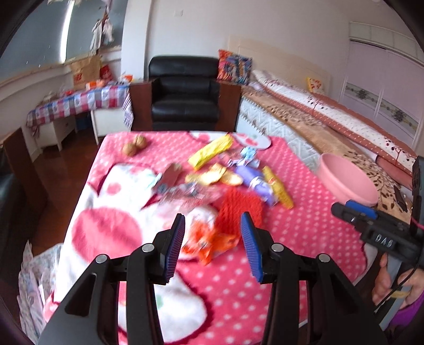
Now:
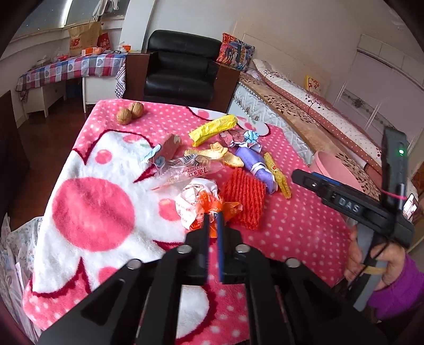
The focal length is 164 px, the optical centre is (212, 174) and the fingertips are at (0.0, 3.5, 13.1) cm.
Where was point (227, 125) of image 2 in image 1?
[223, 146]
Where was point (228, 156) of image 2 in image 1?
[227, 176]
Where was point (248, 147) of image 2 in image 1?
[246, 164]
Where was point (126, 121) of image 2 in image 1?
[132, 153]
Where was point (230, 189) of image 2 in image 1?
[227, 209]
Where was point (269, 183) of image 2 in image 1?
[268, 196]
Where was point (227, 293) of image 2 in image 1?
[224, 303]
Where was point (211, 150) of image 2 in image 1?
[210, 172]
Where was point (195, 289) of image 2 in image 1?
[192, 299]
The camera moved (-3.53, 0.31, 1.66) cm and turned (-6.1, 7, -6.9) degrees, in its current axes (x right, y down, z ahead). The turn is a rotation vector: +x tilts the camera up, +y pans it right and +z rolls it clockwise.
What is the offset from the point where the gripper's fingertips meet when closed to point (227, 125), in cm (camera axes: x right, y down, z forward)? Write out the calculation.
Same point in image 1: (223, 146)
Lens distortion: small
Without the rotation = (223, 146) rotated by (6.1, -7, 6.9) degrees = (207, 128)
Shift in x = 207 - 227 = -20 px
Pixels from centre = 207 - 212 = -5 px
Depth = (focal length * move right - pixels from centre * move ahead) / shift = (164 * (-3.53) - (-5) * 1.66) / (-20) = (-578.92 - (-8.3)) / (-20) = -570.62 / (-20) = 28.5 cm
Right of the camera ≈ 2.6 cm
Down from the camera ≈ -8.9 cm
Offset = (right, down, depth) - fingertips = (2.6, -8.9, 28.5) - (0.0, 3.5, 13.1) = (2.6, -12.4, 15.4) cm
Between the fingers? no
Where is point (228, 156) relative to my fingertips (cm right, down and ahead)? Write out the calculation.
Same point in image 1: (227, 176)
Lens distortion: small
Without the rotation = (227, 176) rotated by (6.1, -7, 6.9) degrees = (208, 159)
Shift in x = 208 - 228 = -20 px
Pixels from centre = 208 - 212 = -4 px
Depth = (focal length * move right - pixels from centre * move ahead) / shift = (164 * (-3.53) - (-4) * 1.66) / (-20) = (-578.92 - (-6.64)) / (-20) = -572.28 / (-20) = 28.6 cm
Right of the camera = (x - centre x) * depth / focal length = (228 - 212) * 28.6 / 164 = 2.8 cm
Down from the camera = (y - centre y) * depth / focal length = (156 - 174) * 28.6 / 164 = -3.1 cm
Offset = (right, down, depth) - fingertips = (2.8, -3.1, 28.6) - (0.0, 3.5, 13.1) = (2.8, -6.6, 15.5) cm
Between the fingers? no
